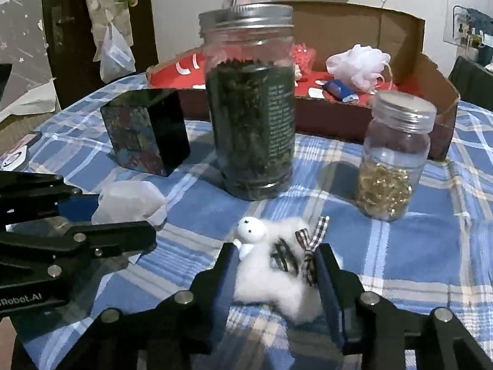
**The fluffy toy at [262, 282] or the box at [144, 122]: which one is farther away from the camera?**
The box.

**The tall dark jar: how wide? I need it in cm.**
5.2 centimeters.

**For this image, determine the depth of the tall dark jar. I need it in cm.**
11.6 centimeters.

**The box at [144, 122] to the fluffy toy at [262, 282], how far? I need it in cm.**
14.6 centimeters.

